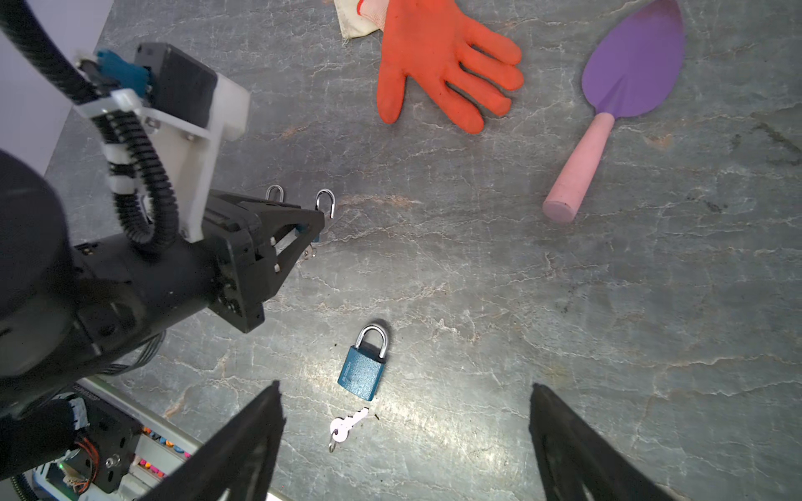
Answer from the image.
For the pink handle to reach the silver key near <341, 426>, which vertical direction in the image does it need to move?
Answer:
down
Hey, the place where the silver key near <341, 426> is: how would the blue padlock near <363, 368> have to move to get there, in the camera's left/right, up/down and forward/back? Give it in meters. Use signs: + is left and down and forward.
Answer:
(+0.023, +0.058, +0.010)
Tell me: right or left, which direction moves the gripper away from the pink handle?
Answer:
left
